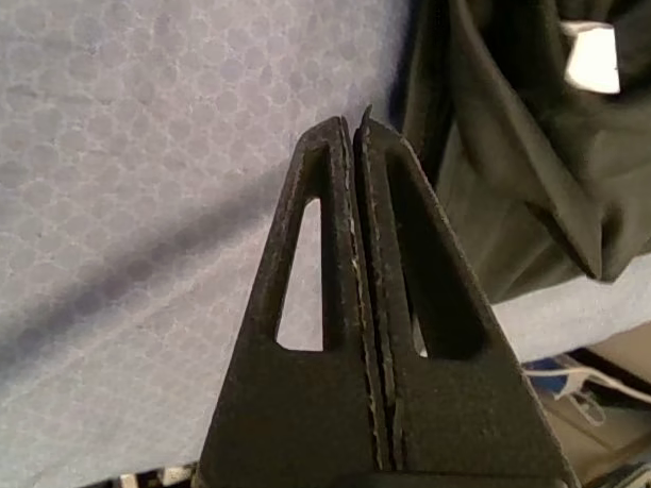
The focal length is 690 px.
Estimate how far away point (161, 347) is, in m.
0.22
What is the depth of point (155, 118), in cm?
19.1
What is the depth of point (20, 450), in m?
0.20
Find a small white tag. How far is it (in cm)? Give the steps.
Location: (593, 61)
Opposite edges: (588, 21), (593, 91)
Apparent size = √((593 - 588)² + (91 - 21)²) = 70 px
Physical size ≈ 2.4 cm
Depth = focal length · physical size / apparent size = 690 · 2.4 / 70 = 23.7 cm
